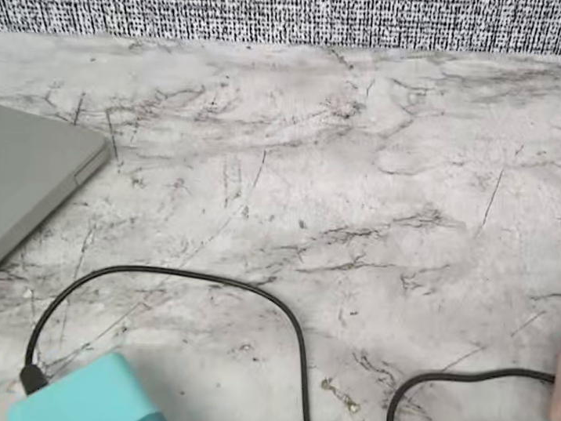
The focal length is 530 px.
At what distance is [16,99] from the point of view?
0.374 meters

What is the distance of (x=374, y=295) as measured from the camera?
24.3 centimetres

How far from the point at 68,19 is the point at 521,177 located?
1.126ft

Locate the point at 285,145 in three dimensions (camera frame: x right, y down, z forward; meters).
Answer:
(0.006, -0.035, 0.328)

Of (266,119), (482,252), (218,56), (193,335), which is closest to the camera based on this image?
(193,335)

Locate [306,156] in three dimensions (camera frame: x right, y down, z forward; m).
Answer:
(0.018, -0.028, 0.319)

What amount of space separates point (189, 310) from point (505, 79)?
0.283 m

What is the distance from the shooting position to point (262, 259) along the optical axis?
10.29 inches

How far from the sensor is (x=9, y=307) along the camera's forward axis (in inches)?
9.53

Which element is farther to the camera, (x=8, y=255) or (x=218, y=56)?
(x=218, y=56)

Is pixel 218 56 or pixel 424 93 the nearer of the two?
pixel 424 93

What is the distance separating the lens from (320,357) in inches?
8.82

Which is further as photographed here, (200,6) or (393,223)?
(200,6)

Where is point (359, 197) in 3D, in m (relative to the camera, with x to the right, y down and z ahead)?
(0.045, -0.006, 0.291)

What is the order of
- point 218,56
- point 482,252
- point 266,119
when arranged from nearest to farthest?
point 482,252 < point 266,119 < point 218,56

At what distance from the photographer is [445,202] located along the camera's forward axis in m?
0.286

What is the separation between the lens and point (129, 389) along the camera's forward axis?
18.1 centimetres

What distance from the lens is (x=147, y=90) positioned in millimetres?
377

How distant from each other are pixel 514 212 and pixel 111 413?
8.65 inches

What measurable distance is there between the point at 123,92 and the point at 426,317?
9.70 inches

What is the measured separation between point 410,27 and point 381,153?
0.145 m

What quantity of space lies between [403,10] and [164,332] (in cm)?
29.8

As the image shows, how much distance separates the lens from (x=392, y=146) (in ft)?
1.064
